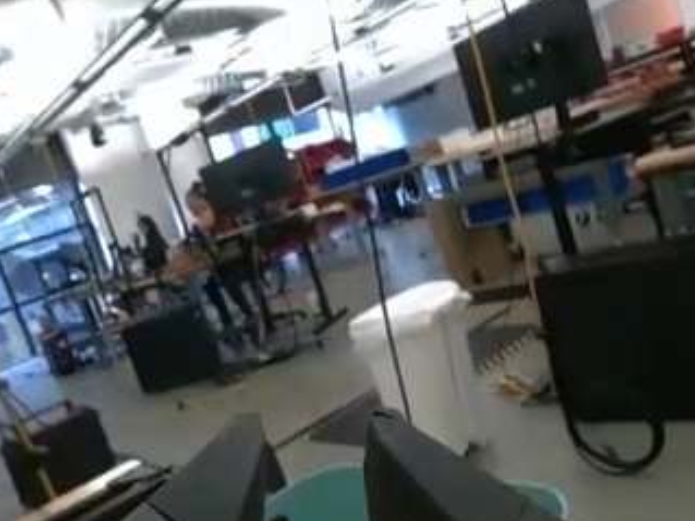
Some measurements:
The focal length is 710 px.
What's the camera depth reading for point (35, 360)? 16.3 ft
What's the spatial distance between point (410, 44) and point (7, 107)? 9.5 ft
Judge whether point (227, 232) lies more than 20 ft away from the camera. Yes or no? No
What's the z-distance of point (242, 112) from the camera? 17.7 ft
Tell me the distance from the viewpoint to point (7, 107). 16.1 ft
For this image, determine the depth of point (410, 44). 17.1 ft
